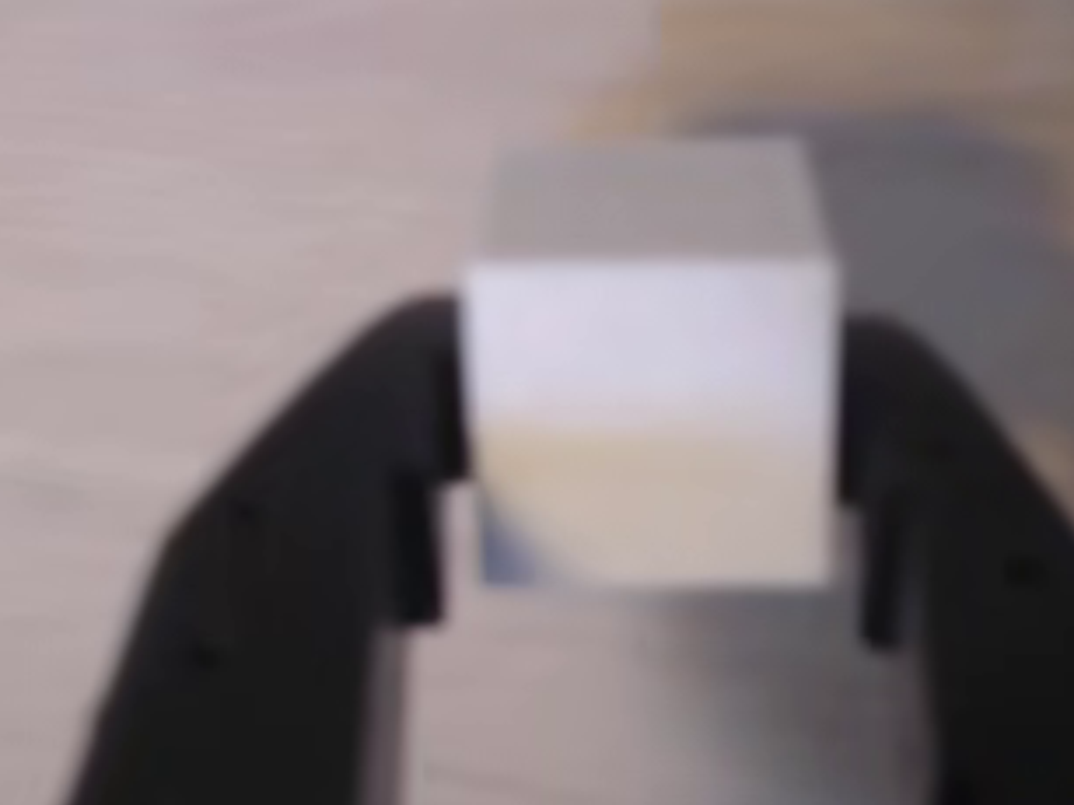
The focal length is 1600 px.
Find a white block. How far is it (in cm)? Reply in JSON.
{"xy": [652, 299], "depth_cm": 11.0}
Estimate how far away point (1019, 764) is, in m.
0.077
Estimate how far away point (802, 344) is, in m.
0.110
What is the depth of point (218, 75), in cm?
16.3
